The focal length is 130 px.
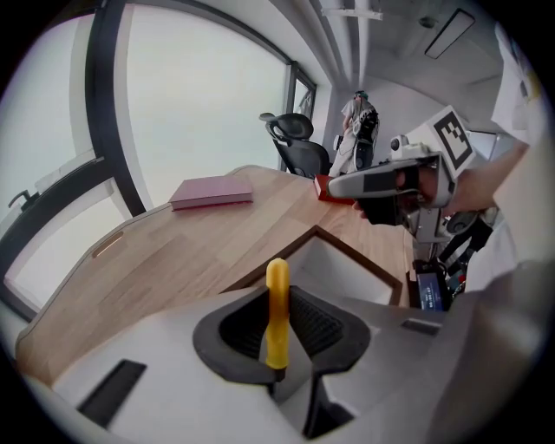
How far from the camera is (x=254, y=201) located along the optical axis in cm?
38.0

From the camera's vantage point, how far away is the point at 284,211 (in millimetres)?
354

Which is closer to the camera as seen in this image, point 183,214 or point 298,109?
point 183,214

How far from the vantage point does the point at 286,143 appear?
2.098ft

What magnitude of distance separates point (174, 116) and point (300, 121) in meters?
0.682

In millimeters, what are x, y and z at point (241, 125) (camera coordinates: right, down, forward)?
(-293, -812, 934)

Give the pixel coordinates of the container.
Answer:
(345,270)

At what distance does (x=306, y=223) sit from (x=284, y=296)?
0.241 metres

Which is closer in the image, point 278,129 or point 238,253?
point 238,253

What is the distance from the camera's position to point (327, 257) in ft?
0.546

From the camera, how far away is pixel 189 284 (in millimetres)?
178

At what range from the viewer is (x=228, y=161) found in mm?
997

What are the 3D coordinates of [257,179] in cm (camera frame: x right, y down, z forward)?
(-7.9, -17.6, 51.9)

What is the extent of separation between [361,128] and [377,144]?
1.062ft

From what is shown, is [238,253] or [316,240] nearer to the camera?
[316,240]

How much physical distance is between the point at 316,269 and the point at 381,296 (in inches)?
3.90

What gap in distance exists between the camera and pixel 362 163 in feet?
4.743

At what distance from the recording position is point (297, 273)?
0.211m
